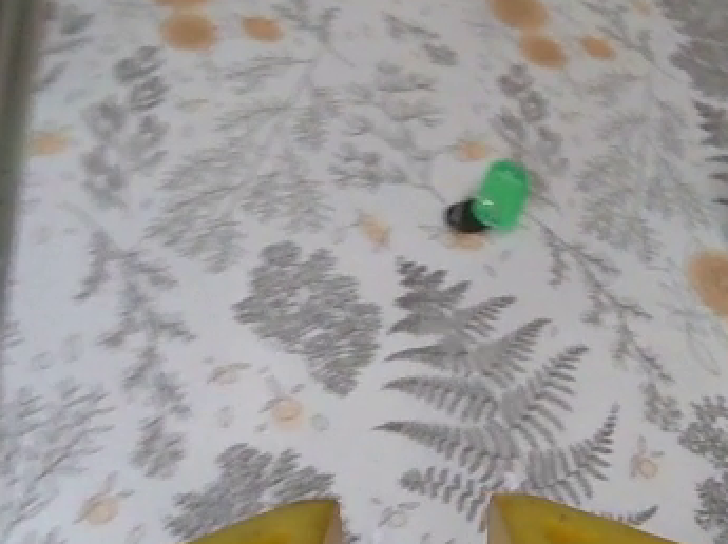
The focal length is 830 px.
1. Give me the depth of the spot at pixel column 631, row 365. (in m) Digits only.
0.354
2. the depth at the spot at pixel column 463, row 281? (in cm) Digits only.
36.6
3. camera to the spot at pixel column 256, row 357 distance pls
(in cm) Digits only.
32.6
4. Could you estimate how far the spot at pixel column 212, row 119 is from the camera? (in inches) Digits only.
15.6
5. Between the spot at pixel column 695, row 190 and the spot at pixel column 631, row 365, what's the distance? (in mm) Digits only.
127
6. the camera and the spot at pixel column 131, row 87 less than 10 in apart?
no
